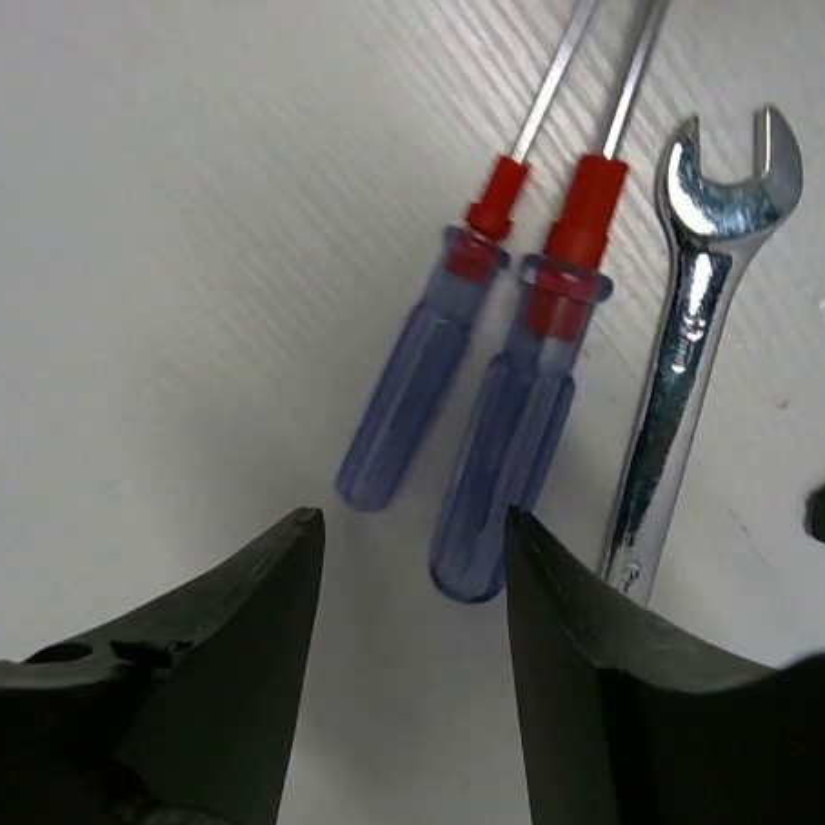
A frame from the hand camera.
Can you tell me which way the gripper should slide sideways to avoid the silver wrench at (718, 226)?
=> Left.
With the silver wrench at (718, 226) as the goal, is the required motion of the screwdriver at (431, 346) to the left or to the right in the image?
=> Right.
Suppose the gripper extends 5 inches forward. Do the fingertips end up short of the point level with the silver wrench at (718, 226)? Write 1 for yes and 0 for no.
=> 0
